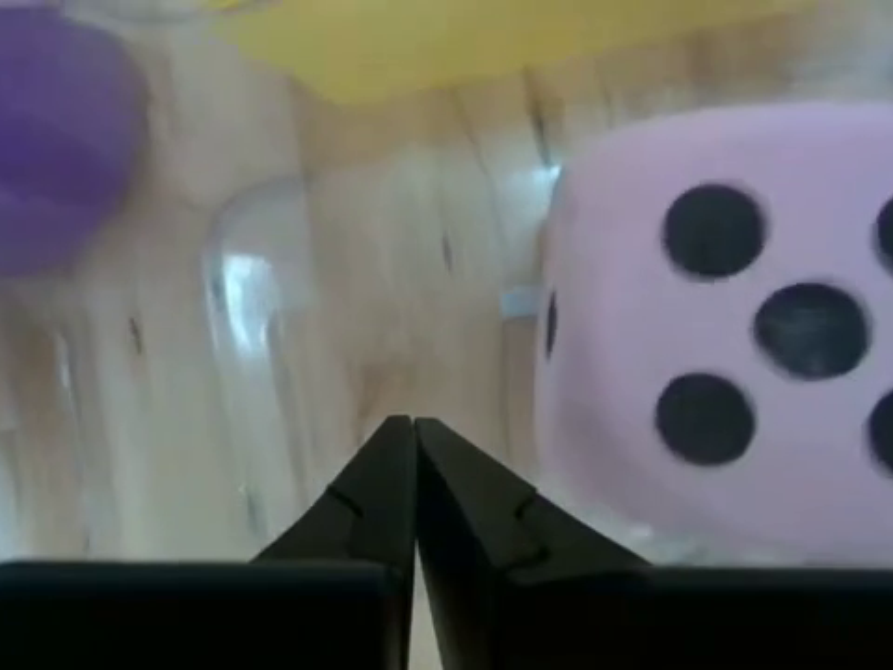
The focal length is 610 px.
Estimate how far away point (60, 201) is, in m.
0.19
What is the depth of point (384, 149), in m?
0.20
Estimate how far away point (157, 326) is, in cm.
22.3
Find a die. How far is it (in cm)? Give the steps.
Pixel: (743, 361)
Opposite edges: (743, 108), (743, 551)
Span in the image = 551 − 108 = 443 px
True span ≈ 7.9 cm
Distance from the camera = focal length × true span ÷ span in the image = 610 × 7.9 ÷ 443 = 10.9 cm
